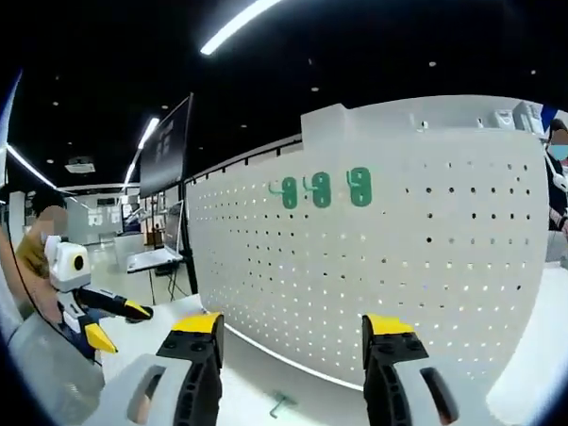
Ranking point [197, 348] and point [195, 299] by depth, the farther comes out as point [195, 299].
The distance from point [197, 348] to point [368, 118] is 308.1 cm.
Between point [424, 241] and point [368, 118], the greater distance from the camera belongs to point [368, 118].
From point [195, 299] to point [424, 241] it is 68.4 cm.
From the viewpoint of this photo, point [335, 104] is 268.2 cm away.
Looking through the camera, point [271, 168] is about 30.4 cm away.
